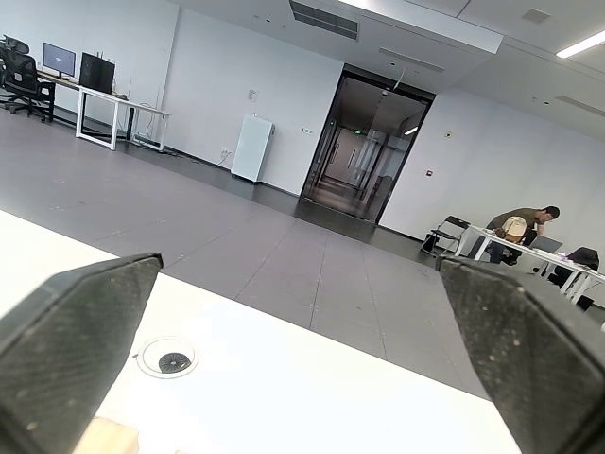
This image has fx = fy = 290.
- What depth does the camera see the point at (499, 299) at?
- 6.6 centimetres.
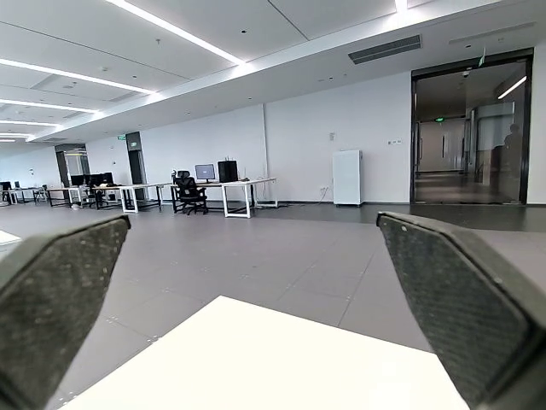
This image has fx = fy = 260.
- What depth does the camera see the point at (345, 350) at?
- 42.0 centimetres.
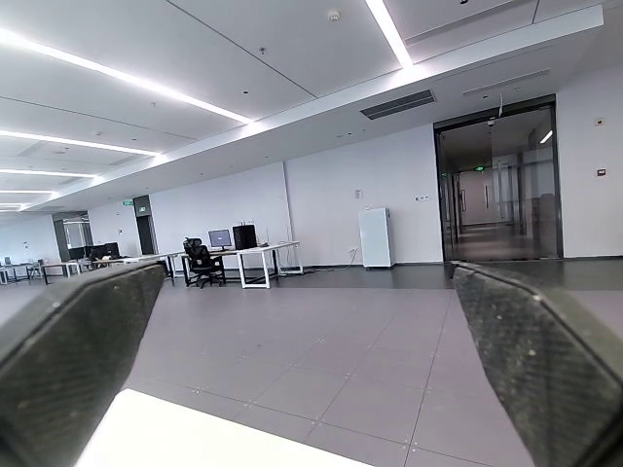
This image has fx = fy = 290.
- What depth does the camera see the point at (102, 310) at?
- 6.7 centimetres.
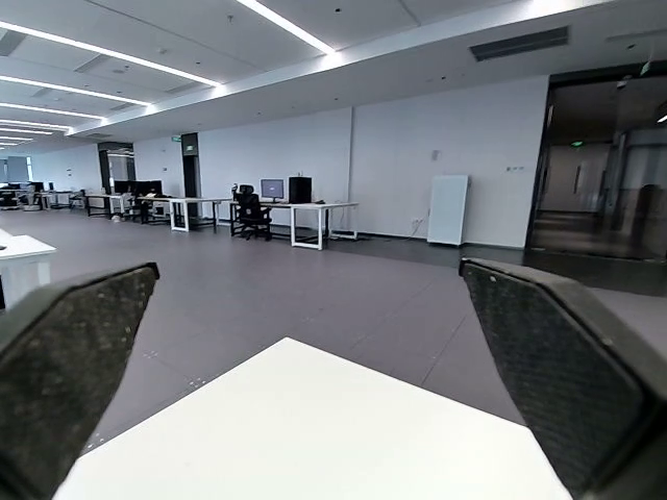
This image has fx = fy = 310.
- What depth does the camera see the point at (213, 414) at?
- 42.5 centimetres.
